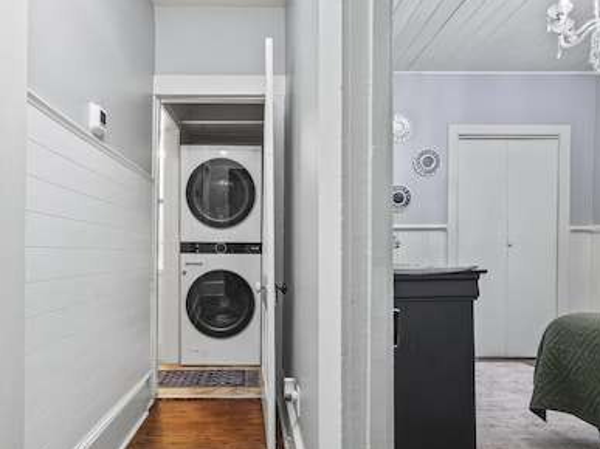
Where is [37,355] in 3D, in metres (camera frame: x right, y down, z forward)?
(-0.81, 0.40, 1.40)

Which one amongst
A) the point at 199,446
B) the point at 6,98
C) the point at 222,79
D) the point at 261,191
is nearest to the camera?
the point at 6,98

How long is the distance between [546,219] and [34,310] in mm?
4545

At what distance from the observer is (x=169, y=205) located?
4.05m

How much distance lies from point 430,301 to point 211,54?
227 centimetres

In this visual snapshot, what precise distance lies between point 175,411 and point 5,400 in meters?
1.79

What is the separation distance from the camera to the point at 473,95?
15.4ft

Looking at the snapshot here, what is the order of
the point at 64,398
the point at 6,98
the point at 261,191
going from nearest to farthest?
1. the point at 6,98
2. the point at 64,398
3. the point at 261,191

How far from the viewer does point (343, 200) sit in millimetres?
1027

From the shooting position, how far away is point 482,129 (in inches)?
185

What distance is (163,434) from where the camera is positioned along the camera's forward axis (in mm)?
2459

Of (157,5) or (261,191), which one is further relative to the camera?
(261,191)

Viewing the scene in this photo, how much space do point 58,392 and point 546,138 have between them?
4658mm

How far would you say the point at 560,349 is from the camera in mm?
2406

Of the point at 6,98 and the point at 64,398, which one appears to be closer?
the point at 6,98

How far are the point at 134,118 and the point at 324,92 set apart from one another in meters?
1.74

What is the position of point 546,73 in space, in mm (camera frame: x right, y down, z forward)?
(2236, -1372, 4722)

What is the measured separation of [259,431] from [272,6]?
261 centimetres

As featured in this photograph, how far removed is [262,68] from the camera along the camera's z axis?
3162 mm

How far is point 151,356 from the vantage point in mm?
2967

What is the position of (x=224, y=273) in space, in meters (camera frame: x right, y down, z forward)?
(-0.65, 0.41, 3.98)

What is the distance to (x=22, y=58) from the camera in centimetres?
131

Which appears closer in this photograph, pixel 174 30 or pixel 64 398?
pixel 64 398
